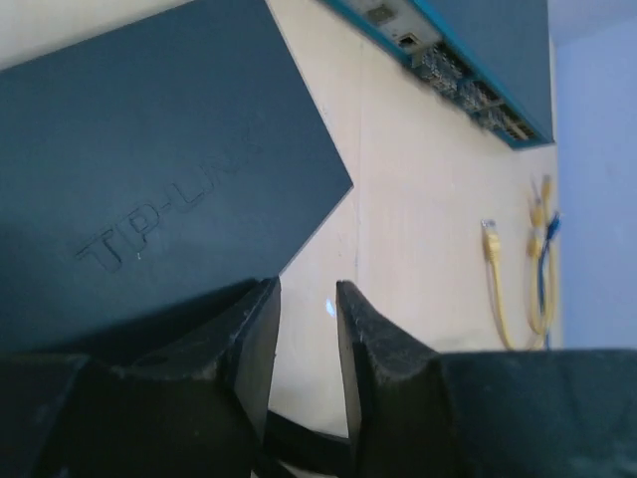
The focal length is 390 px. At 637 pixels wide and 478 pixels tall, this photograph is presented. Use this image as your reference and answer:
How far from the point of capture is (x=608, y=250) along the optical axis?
0.654 metres

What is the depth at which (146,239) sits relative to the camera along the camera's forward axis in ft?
0.374

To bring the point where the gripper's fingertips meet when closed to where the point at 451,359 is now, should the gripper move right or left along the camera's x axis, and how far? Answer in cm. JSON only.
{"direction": "right", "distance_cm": 1.7}

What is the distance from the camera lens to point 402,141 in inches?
11.10

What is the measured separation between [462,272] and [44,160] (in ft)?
1.066

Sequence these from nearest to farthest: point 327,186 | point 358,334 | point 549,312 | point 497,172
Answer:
1. point 358,334
2. point 327,186
3. point 497,172
4. point 549,312

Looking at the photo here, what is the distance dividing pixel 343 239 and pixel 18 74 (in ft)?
0.535

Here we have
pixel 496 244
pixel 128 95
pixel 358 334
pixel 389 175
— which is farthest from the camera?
pixel 496 244

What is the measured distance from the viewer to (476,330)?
37.1 centimetres

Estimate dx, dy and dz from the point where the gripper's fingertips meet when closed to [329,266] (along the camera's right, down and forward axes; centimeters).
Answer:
(1.1, -0.4, 6.7)

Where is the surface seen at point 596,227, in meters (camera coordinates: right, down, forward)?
(0.476, -0.029, 0.666)

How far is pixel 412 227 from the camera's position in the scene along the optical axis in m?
0.287

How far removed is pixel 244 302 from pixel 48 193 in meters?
0.058

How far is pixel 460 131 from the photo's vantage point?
0.363 metres

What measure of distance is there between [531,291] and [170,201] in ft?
1.727

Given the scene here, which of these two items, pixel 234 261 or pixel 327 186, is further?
pixel 327 186

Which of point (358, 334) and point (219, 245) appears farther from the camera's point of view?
point (219, 245)

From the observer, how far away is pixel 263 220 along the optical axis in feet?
0.481

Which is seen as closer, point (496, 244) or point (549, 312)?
point (496, 244)

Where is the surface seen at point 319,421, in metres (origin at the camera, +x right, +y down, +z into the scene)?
(-0.001, 0.093, 0.204)

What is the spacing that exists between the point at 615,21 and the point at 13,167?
89.7 centimetres

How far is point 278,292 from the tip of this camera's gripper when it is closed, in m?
0.011

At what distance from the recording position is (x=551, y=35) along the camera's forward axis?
2.310 ft

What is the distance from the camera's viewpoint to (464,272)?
35.5cm

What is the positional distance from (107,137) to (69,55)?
22 millimetres

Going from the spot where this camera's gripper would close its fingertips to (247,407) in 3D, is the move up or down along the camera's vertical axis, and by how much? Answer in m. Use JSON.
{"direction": "down", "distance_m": 0.021}

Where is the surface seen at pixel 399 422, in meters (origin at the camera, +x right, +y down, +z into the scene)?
(0.009, 0.021, 0.045)
